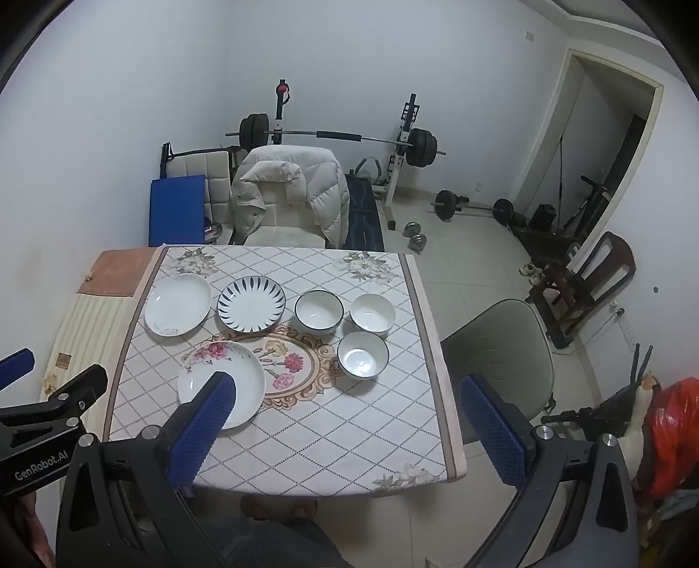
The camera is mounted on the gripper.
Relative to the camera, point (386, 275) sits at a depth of 79.2 centimetres.
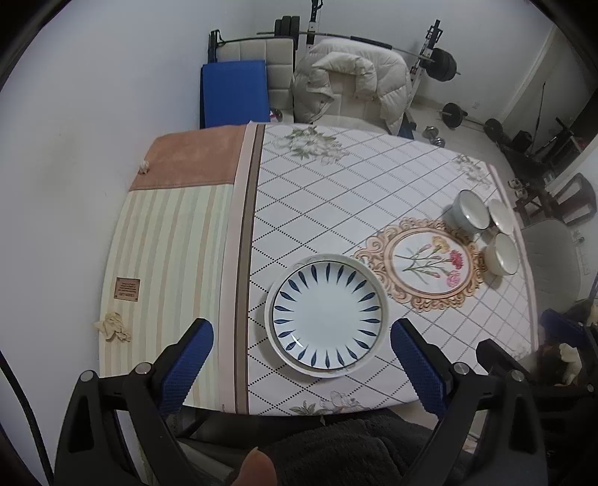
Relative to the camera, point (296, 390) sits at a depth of 34.0 centimetres.
